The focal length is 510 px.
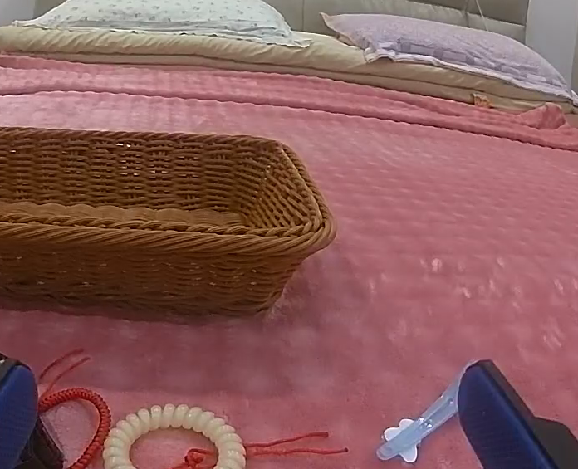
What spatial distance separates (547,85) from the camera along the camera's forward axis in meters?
1.34

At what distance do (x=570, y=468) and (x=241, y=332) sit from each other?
21.4 centimetres

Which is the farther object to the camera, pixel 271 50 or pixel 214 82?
pixel 271 50

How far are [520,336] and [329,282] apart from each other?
13.0 centimetres

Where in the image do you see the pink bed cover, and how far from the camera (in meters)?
[462, 253], 0.408 meters

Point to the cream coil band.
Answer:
(173,456)

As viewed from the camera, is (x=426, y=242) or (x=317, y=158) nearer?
(x=426, y=242)

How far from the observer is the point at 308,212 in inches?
11.20

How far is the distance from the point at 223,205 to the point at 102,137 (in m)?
0.11

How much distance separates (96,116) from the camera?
2.436ft

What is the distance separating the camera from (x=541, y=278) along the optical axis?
381 millimetres

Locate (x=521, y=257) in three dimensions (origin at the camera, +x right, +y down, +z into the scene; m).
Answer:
(0.203, 0.021, 0.416)

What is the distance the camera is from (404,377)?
0.25 m

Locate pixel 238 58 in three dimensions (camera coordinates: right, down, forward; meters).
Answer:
(-0.116, -0.419, 1.166)

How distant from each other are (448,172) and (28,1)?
1.82 metres

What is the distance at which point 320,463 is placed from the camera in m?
0.19

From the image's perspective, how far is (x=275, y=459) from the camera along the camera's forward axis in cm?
18.9

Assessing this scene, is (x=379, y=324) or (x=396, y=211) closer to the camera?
(x=379, y=324)

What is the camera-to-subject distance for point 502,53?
133.6cm

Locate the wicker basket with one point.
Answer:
(89,220)
